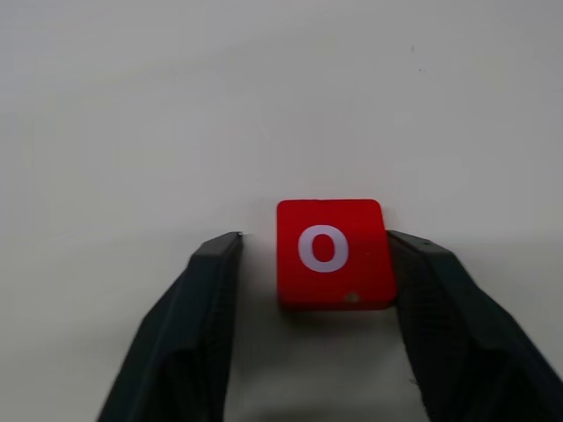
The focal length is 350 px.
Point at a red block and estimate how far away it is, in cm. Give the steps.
Pixel: (332, 250)
Edges: (277, 254), (389, 254)
Size in pixels = 389 − 277 = 112 px
True size ≈ 3.0 cm
Depth = focal length × true size ÷ size in pixels = 350 × 3.0 ÷ 112 = 9.4 cm
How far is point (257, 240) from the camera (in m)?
0.109
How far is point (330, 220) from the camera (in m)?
0.098
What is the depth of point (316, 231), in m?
0.097
